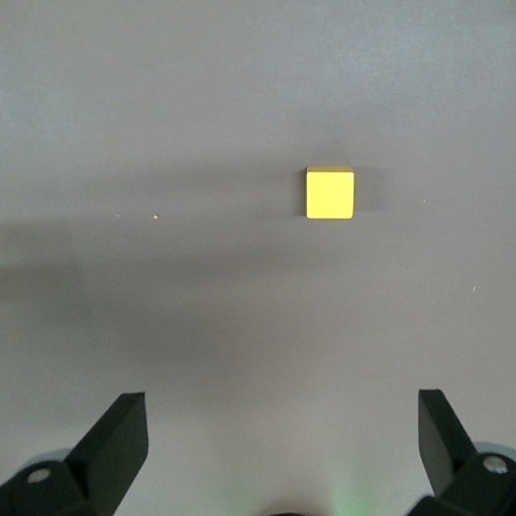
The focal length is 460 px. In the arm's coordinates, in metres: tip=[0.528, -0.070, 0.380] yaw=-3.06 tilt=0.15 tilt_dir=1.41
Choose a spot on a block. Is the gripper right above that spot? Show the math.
Block: at (330, 191)
Spot straight below the gripper: (311, 206)
Gap right in the image ≈ 0.020 m
Gap up in the image ≈ 0.015 m
Image right, in the arm's axes = (cos(yaw), sin(yaw)) = (cos(-3.06), sin(-3.06)) = (-0.997, -0.082)
Image up, in the arm's axes = (-sin(yaw), cos(yaw)) = (0.082, -0.997)
Move = gap right × image right + gap up × image up = 0.020 × (-0.997, -0.082) + 0.015 × (0.082, -0.997) = (-0.019, -0.017) m
Goal = tip + move = (0.528, -0.070) + (-0.019, -0.017) = (0.509, -0.087) m
Length of the move = √((-0.019)² + (-0.017)²) = 0.025 m
Lined up (within 0.02 m)? 0.025 ≥ 0.02, so no
